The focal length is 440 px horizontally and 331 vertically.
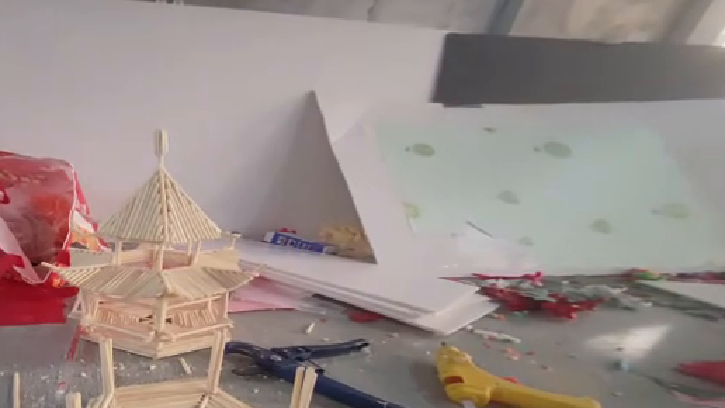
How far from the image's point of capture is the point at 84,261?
46.0cm

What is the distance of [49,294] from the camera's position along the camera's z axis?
0.515 meters

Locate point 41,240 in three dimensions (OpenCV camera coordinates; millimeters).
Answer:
(-452, 41, 587)

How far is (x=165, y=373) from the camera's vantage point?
1.252 feet

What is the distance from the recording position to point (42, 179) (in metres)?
0.654

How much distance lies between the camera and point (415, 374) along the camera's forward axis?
0.521 meters

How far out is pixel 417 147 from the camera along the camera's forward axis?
119.9cm

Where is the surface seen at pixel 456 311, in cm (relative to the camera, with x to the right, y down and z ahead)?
(13.2, 19.9, 74.5)

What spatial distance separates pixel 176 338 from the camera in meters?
0.412

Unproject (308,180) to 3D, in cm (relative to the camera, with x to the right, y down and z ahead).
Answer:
(-10.7, -7.6, 113.9)

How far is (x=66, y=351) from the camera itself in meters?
0.375

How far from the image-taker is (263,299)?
67.2 centimetres
